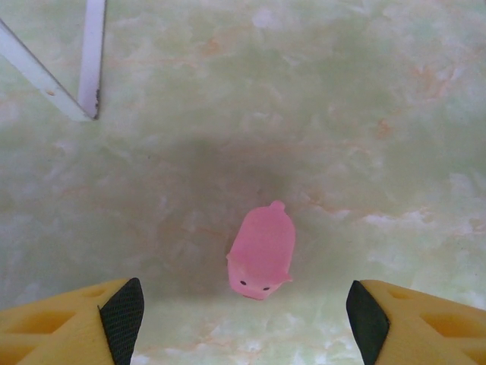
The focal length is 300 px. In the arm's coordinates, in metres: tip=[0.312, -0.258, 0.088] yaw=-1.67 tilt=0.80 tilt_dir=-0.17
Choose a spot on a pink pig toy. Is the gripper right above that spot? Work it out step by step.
Pink pig toy: pixel (259, 258)
Spot straight below the gripper: (239, 273)
Offset right in the image ≈ 0.009 m
Offset up in the image ≈ 0.007 m
Image right, in the arm's axes = (cos(yaw), sin(yaw)) = (cos(-1.67), sin(-1.67)) = (-0.099, -0.995)
Image up, in the arm's axes = (-sin(yaw), cos(yaw)) = (0.995, -0.099)
Move = offset right · image right + offset up · image up = 0.009 · (-0.099, -0.995) + 0.007 · (0.995, -0.099) = (0.006, -0.010) m
Goal = tip + move = (0.312, -0.258) + (0.006, -0.010) = (0.318, -0.268) m
Length of the move = √(0.006² + (-0.010)²) = 0.012 m
Lined up (within 0.02 m)? 0.012 < 0.02, so yes
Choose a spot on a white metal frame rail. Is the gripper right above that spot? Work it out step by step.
White metal frame rail: pixel (81, 110)
Spot straight below the gripper: (239, 273)
Offset right in the image ≈ -0.088 m
Offset up in the image ≈ 0.084 m
Image right, in the arm's axes = (cos(yaw), sin(yaw)) = (cos(-1.67), sin(-1.67)) = (-0.099, -0.995)
Image up, in the arm's axes = (-sin(yaw), cos(yaw)) = (0.995, -0.099)
Move = offset right · image right + offset up · image up = -0.088 · (-0.099, -0.995) + 0.084 · (0.995, -0.099) = (0.092, 0.079) m
Goal = tip + move = (0.312, -0.258) + (0.092, 0.079) = (0.404, -0.179) m
Length of the move = √(0.092² + 0.079²) = 0.121 m
Lined up (within 0.02 m)? 0.121 ≥ 0.02, so no
